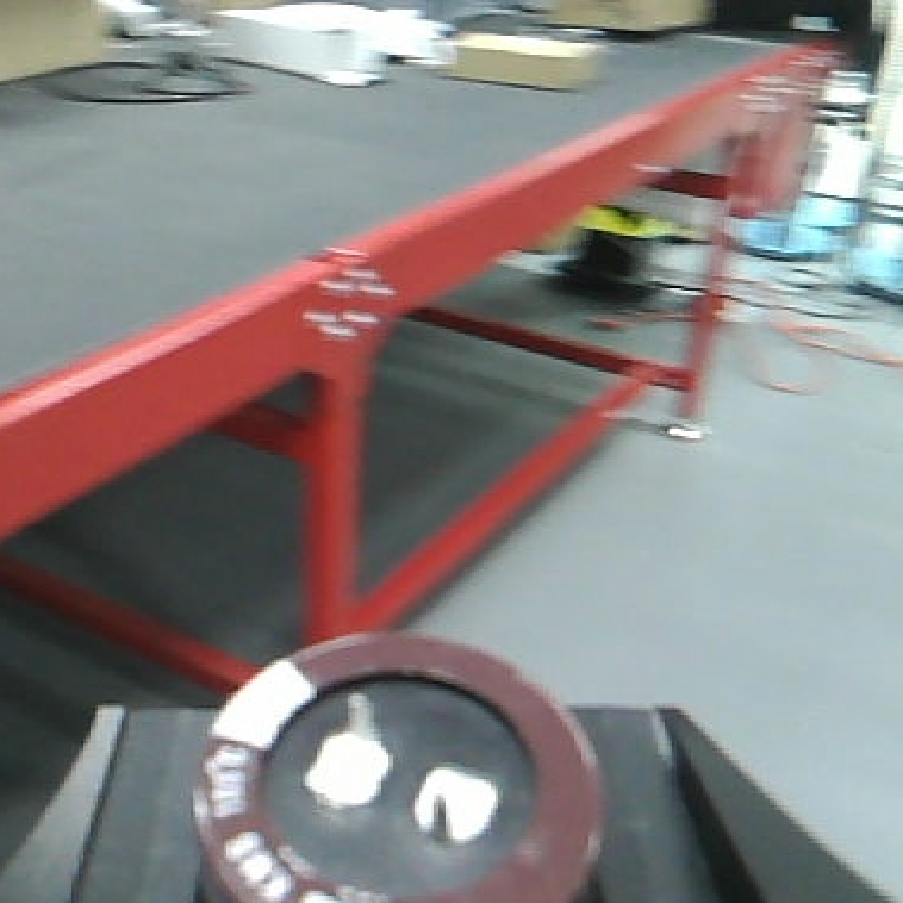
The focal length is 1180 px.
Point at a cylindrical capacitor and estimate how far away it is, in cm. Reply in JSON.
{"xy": [396, 799], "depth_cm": 9.5}
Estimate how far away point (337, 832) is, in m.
0.093
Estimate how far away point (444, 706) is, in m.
0.103
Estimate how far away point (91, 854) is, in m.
0.098
